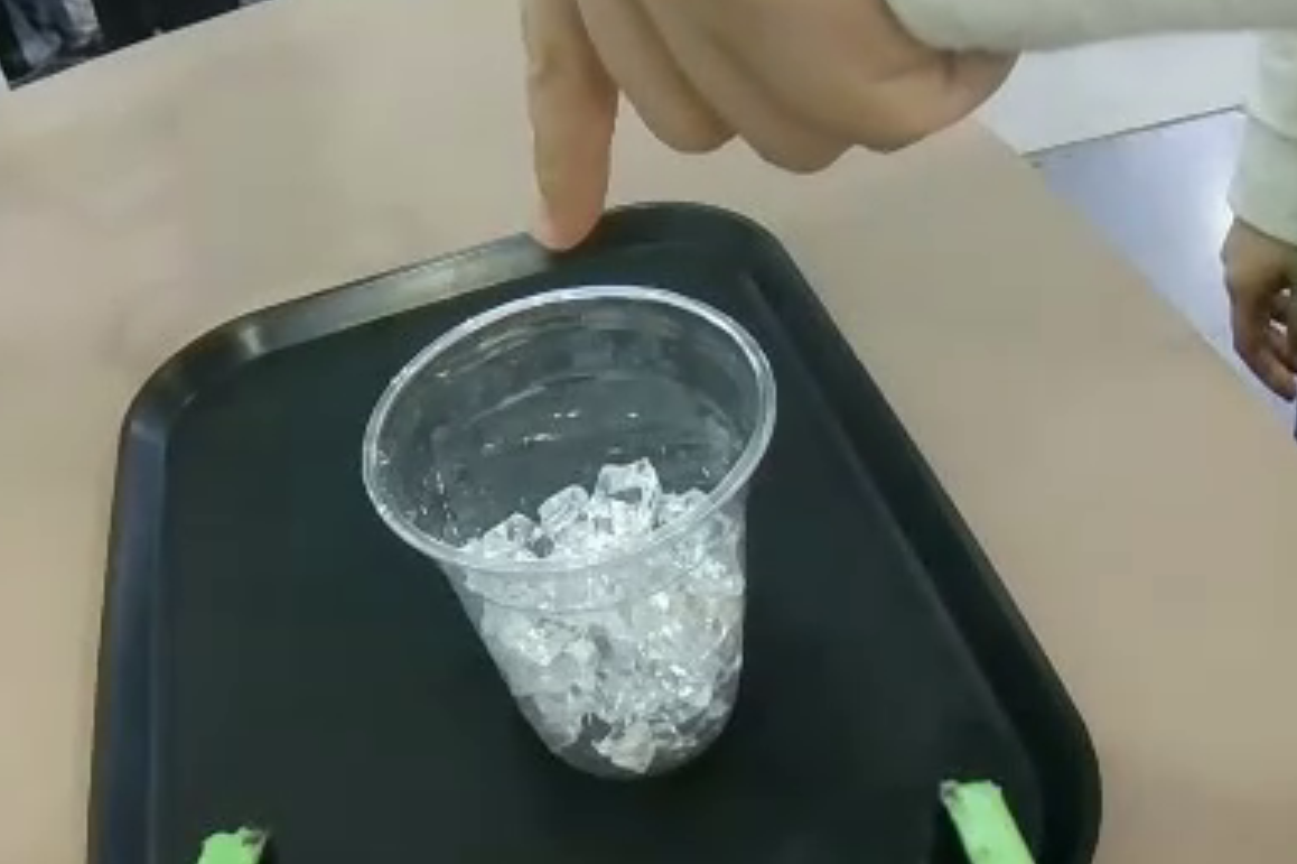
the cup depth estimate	30 centimeters
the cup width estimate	9 centimeters
